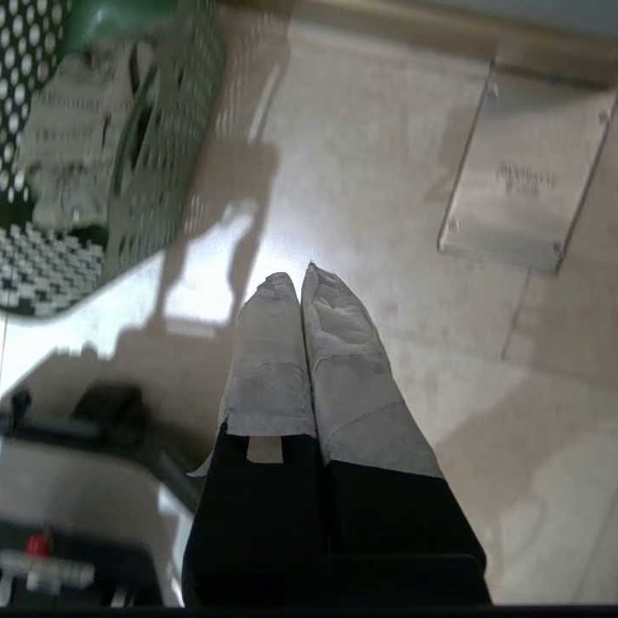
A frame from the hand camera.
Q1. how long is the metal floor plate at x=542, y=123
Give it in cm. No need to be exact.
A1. 23 cm

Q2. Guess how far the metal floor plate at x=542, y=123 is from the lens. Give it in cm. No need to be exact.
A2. 68 cm

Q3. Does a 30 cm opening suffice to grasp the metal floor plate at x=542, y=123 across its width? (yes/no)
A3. yes

